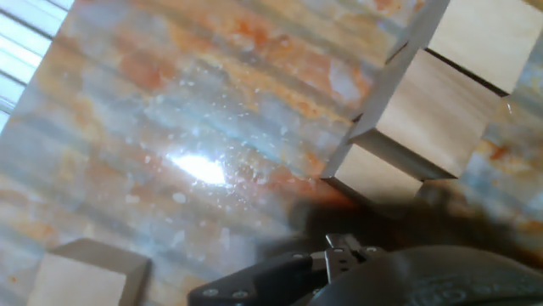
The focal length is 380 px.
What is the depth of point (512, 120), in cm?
36.2
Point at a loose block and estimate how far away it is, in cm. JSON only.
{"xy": [81, 276], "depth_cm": 26.3}
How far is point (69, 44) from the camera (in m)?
0.33
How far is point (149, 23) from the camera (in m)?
0.34
